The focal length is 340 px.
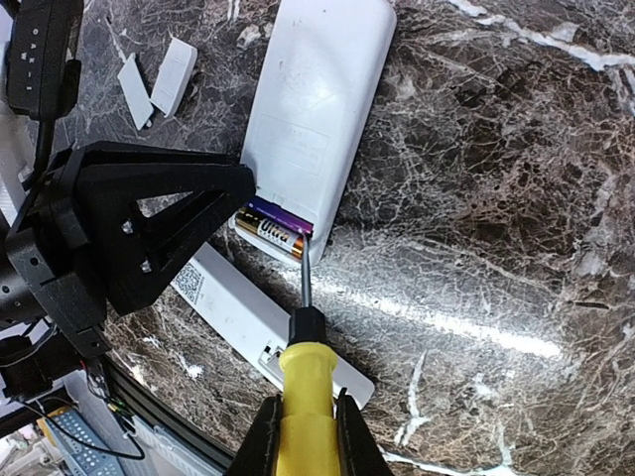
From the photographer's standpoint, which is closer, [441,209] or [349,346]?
[441,209]

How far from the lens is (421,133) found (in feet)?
0.44

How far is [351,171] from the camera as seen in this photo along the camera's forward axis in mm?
155

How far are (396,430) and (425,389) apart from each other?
38 millimetres

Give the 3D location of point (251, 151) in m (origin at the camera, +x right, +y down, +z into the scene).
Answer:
(-0.028, -0.043, 0.160)

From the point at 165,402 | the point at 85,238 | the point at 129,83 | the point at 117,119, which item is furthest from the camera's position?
the point at 165,402

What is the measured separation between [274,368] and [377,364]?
2.31 inches

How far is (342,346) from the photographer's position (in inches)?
7.07

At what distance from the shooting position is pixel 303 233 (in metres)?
0.16

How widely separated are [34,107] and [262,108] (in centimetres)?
10.0

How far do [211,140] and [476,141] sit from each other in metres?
0.15

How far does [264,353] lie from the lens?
0.18 meters

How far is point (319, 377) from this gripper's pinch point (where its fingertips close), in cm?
1.1

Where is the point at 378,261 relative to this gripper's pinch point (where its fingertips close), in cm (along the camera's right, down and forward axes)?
(3.3, -4.1, 6.4)

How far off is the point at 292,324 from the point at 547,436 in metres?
0.15

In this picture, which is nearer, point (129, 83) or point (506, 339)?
point (506, 339)

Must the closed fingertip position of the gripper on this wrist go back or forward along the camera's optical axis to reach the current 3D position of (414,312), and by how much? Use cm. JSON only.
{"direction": "forward", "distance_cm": 6.1}

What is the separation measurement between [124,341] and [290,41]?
1.097 feet

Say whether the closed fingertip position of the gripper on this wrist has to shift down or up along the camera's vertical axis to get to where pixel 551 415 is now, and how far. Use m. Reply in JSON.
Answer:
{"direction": "down", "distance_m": 0.038}

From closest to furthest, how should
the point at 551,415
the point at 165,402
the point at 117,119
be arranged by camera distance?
the point at 551,415
the point at 117,119
the point at 165,402

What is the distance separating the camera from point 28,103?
0.09 meters

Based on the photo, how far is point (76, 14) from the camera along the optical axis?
0.08 meters

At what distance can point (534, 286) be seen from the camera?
123mm

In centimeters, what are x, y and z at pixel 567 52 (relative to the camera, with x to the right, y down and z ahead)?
(10.3, -7.4, 9.4)

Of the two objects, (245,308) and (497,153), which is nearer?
(497,153)

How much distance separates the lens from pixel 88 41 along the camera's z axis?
250 mm

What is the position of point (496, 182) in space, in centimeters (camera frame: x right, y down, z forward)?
(7.7, -2.3, 12.3)
